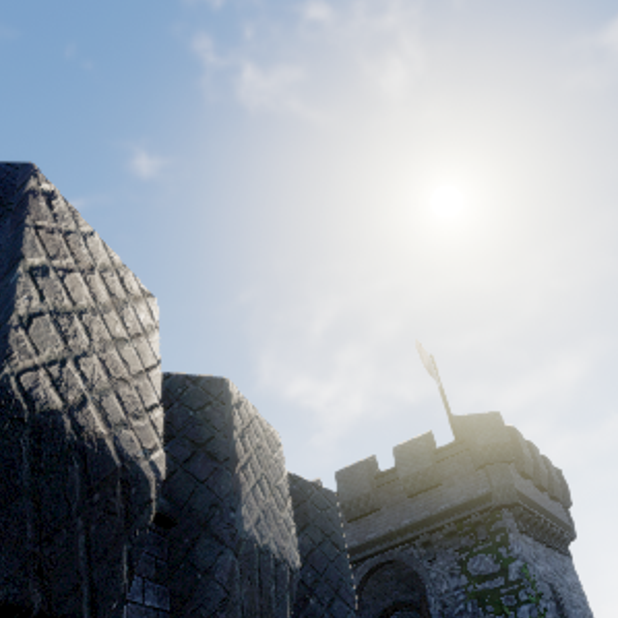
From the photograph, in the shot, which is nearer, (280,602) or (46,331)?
(46,331)

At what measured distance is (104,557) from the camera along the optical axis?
3.28 m

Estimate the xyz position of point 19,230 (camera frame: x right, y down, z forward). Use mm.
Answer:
(-1224, -360, 3018)

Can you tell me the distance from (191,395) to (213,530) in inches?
40.3

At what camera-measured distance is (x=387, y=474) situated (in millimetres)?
25830

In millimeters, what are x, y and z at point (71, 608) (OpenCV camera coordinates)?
(-956, 1220, 3095)

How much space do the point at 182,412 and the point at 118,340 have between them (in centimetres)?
173

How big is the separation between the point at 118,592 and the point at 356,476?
23.1 meters

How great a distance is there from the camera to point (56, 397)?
293 centimetres

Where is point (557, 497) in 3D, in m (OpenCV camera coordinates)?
(11.16, 8.21, 29.42)

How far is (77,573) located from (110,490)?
345 mm

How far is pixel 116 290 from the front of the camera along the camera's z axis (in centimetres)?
377

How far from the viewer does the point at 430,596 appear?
77.1 feet

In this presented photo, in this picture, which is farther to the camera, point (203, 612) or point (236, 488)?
point (236, 488)

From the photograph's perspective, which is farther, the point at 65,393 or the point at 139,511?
the point at 139,511

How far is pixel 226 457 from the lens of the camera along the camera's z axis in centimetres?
497

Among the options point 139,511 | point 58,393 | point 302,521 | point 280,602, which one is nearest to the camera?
point 58,393

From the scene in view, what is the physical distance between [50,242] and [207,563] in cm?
246

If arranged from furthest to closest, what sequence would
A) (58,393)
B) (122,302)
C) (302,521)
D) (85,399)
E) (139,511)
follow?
1. (302,521)
2. (122,302)
3. (139,511)
4. (85,399)
5. (58,393)

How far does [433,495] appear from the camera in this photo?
2449 cm

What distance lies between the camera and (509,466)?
2462cm

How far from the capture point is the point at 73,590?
10.2 ft

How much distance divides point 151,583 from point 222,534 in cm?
50
